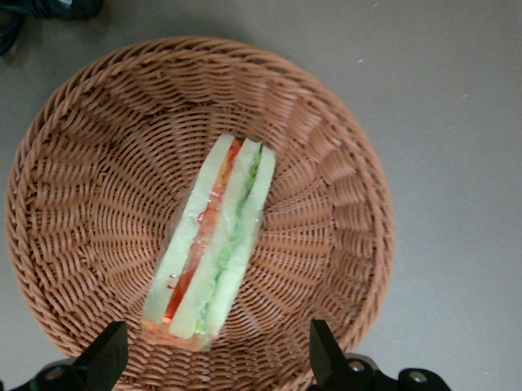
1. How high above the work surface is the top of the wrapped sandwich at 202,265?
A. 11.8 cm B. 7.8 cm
A
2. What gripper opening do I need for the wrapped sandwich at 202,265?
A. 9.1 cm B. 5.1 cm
B
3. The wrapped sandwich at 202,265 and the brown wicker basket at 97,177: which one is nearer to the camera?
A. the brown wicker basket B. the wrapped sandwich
B
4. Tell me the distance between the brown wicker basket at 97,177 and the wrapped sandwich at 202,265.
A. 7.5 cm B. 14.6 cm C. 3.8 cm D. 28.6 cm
B
